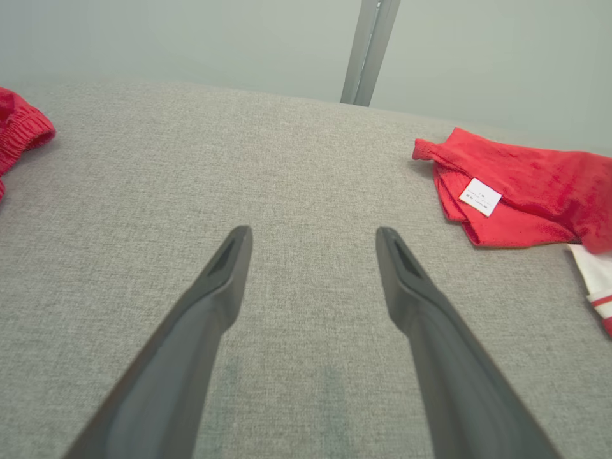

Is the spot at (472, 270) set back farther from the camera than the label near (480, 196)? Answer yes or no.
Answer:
No
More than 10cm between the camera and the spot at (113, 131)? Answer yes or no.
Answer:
Yes
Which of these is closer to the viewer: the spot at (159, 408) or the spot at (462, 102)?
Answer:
The spot at (159, 408)
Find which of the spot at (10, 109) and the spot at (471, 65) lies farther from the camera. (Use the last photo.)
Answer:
The spot at (471, 65)
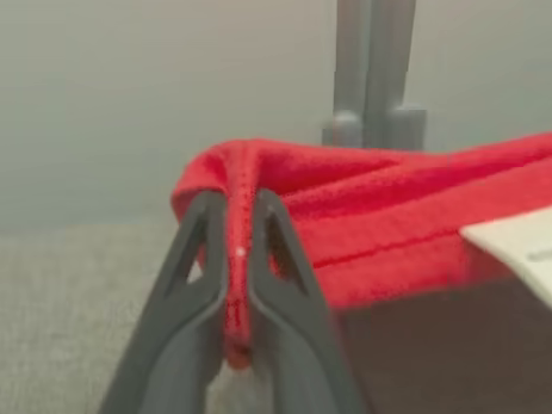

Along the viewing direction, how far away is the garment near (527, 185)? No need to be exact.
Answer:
About 14cm
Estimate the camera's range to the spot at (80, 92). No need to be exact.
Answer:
About 48cm
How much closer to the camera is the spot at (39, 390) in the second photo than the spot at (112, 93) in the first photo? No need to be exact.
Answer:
14cm
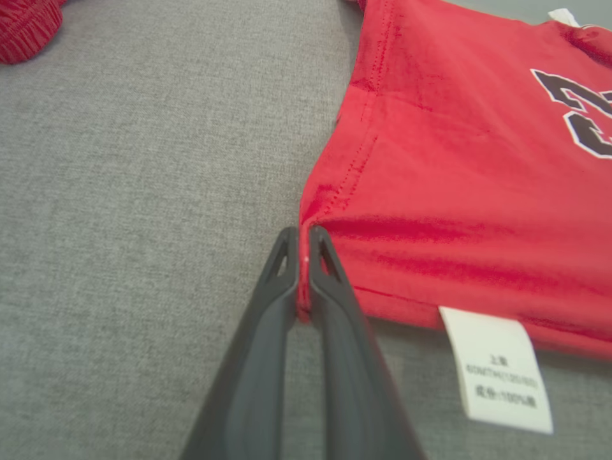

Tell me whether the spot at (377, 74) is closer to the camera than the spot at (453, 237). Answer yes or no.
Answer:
No
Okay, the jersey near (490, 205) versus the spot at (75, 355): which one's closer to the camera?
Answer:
The spot at (75, 355)
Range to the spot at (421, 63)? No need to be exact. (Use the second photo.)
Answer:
About 54cm
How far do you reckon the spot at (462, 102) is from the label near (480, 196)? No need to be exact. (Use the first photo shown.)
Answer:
About 61cm
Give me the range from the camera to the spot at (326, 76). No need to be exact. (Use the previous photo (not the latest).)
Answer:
About 52cm
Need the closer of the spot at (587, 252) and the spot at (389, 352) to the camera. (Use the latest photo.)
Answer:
The spot at (389, 352)
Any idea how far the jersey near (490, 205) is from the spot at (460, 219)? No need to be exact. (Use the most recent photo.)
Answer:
About 2cm
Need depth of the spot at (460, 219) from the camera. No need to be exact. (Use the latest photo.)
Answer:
About 13cm
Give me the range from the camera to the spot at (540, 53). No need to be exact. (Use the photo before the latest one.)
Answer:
About 55cm
